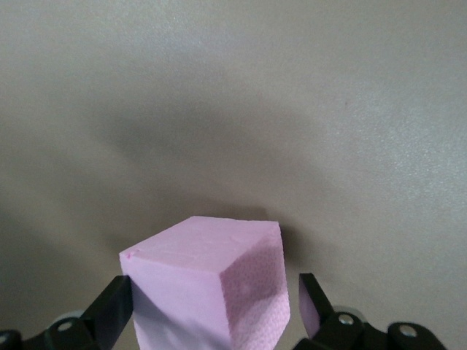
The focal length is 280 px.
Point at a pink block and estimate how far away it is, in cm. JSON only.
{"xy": [208, 276], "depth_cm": 11.7}
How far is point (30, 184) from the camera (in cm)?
21.4
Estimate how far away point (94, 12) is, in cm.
18.2
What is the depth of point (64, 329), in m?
0.10
